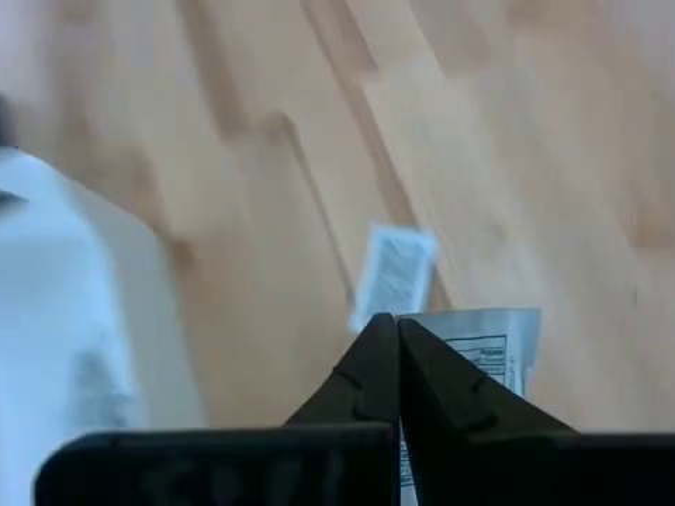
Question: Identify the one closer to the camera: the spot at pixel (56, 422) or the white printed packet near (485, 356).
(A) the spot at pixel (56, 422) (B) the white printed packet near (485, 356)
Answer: B

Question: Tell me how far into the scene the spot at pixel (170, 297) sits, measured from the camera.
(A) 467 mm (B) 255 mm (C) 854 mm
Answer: B

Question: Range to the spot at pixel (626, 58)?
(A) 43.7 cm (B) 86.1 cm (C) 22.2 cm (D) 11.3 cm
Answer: C

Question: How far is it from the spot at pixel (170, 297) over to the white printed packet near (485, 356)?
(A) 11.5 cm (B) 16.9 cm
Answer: B

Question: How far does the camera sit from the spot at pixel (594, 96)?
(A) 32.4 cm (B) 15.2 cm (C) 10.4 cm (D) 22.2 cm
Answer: D

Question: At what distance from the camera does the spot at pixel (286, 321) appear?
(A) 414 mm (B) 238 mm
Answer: B

